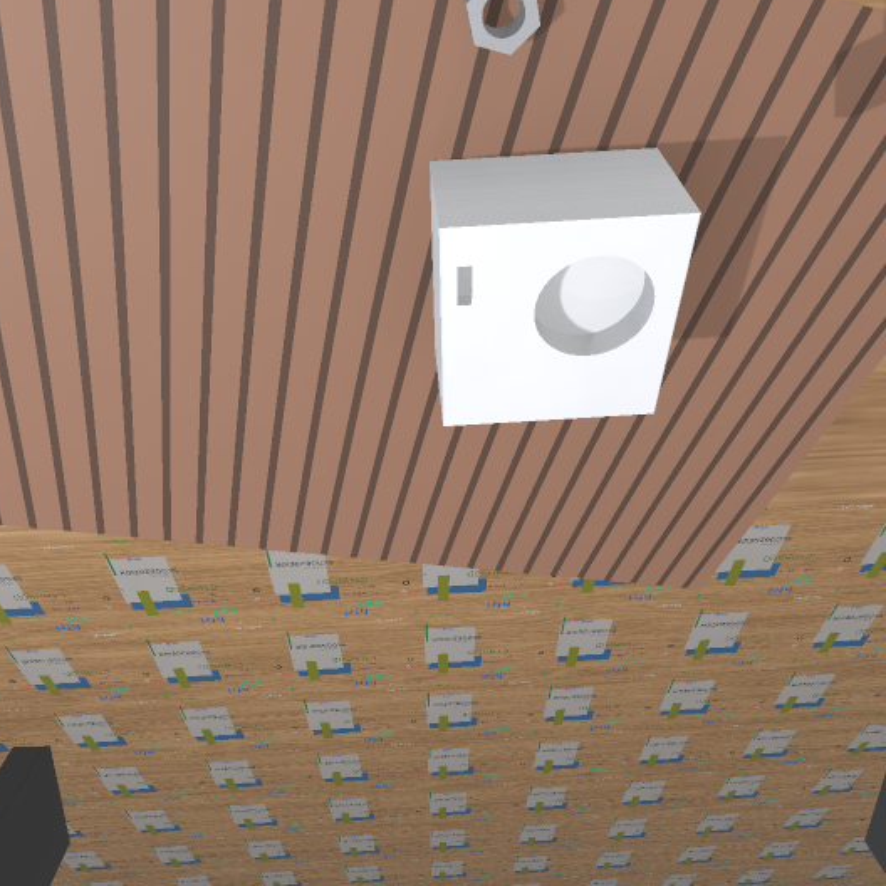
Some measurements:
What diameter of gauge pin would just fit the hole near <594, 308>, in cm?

3.8

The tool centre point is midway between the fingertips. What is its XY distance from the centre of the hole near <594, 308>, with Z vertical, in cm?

6.4

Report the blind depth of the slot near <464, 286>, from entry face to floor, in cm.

0.5

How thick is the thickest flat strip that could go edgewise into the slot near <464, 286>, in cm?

0.5

